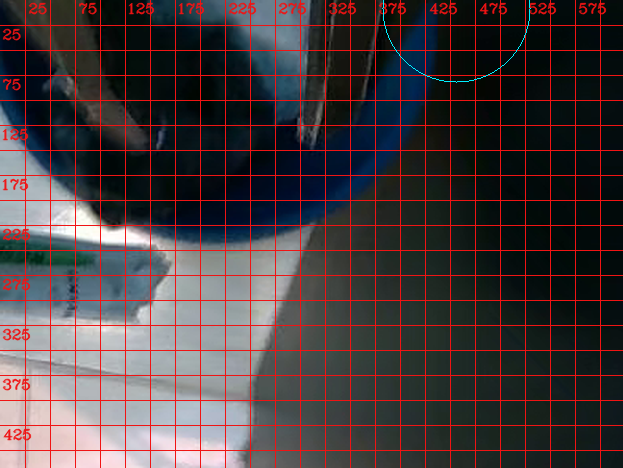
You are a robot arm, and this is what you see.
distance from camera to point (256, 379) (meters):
0.879
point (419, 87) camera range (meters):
0.420
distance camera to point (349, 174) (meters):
0.464
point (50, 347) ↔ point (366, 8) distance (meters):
0.879
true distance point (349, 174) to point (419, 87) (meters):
0.081
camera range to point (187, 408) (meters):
0.925
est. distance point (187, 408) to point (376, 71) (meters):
0.899
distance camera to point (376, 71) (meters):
0.089
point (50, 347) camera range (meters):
0.858
